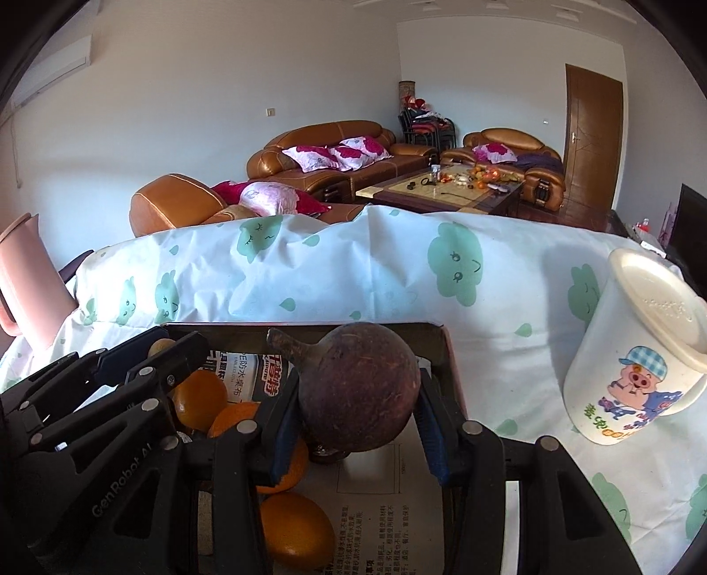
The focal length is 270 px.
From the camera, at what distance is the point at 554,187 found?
7.034 ft

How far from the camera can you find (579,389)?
0.118 metres

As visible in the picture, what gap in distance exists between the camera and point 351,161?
7.488 feet

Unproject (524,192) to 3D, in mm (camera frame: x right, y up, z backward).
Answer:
(1843, 1228, -2382)

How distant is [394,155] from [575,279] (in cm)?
320.6

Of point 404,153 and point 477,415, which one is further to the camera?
point 404,153

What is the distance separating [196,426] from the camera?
130 millimetres

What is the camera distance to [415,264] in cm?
19.9

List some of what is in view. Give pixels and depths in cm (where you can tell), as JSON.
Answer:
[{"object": "whole pig mug", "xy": [636, 354]}, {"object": "tabletop", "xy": [507, 318], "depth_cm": 18.5}, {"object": "pink jug", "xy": [27, 288]}, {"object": "dark purple fruit", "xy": [358, 394], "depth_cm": 8.3}]

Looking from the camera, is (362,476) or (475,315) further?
(475,315)

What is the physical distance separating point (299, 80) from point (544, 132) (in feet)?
10.605

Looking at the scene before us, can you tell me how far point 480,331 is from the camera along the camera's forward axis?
0.188 metres

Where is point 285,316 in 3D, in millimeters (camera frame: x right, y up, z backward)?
(-59, -10, -221)

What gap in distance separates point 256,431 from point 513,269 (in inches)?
7.82

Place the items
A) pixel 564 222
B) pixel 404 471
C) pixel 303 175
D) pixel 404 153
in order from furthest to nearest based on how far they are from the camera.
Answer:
pixel 404 153 → pixel 564 222 → pixel 303 175 → pixel 404 471

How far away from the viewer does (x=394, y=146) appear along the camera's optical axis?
302.5 cm

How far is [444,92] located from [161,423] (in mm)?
4598

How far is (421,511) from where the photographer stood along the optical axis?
10.2 cm
